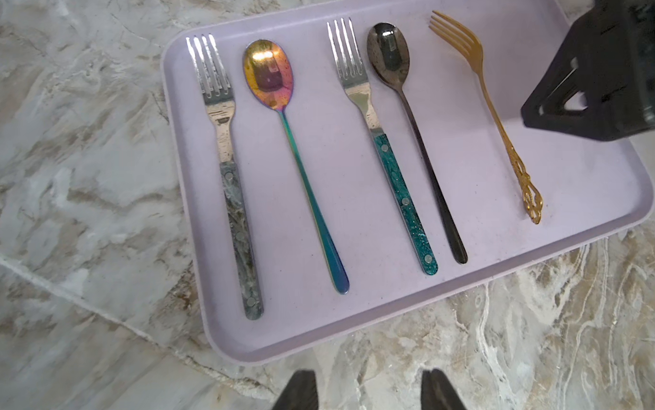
Query: Check whether the spot at pixel (283, 230) lies at a greater depth than the spot at pixel (221, 34). Reply YES or NO.
Result: NO
Query: Is the separation between the spot at pixel (23, 179) and the camera under 30 inches? Reply YES or NO.
Result: YES
Query: How far is the spot at pixel (622, 227) from me, looking through this camera (inches)?
Result: about 9.0 inches
Query: Depth check: which is nearer the camera, the spot at pixel (384, 399) or the spot at pixel (472, 95)?
Result: the spot at pixel (384, 399)
Query: what's the real distance the spot at pixel (221, 34) to the spot at pixel (622, 227)
Give it in inches.
Result: about 14.9 inches
